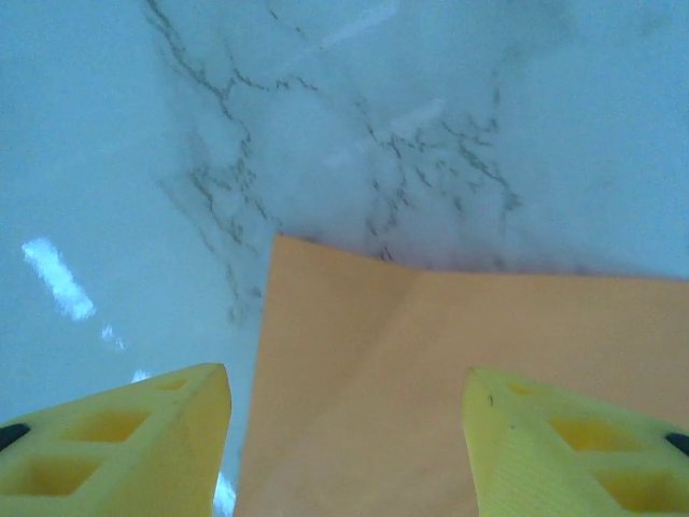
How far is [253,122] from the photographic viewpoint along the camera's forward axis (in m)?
0.111

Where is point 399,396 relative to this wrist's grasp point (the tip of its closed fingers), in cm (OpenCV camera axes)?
(1.8, 1.7, 4.5)

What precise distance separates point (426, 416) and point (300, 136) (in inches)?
3.96

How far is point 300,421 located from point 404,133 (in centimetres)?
9.5

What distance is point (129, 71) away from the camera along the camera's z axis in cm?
10.3

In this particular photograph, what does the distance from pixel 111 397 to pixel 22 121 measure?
0.244 ft

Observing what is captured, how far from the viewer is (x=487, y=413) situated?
0.265 feet

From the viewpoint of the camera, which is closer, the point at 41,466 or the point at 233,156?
the point at 41,466

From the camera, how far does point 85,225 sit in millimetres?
110

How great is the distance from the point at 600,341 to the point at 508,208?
2.50 inches

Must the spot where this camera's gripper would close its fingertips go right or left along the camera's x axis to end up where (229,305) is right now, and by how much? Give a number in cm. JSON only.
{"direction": "left", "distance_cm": 3.4}

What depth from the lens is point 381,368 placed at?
136 mm

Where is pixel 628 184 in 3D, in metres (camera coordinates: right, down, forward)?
(0.092, -0.023, 0.134)

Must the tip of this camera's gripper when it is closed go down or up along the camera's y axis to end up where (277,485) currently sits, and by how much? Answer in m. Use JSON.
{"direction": "down", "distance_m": 0.047}

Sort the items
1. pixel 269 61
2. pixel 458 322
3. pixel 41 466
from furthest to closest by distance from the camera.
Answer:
pixel 458 322 → pixel 269 61 → pixel 41 466

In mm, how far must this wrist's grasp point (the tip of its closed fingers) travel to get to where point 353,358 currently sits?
38

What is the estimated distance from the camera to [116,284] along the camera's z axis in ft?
0.378

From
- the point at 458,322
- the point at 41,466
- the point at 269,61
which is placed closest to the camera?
the point at 41,466

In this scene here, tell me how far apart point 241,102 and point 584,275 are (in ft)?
0.396

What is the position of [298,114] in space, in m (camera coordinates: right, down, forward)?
(-0.012, -0.038, 0.112)

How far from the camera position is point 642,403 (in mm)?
159

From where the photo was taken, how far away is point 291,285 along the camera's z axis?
0.124 meters

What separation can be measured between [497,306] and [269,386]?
0.078 meters

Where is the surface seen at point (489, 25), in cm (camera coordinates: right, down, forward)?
(4.0, -6.3, 11.4)

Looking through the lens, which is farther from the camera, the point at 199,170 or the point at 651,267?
the point at 651,267

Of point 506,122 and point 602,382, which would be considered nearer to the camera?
point 506,122

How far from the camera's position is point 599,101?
0.125 metres
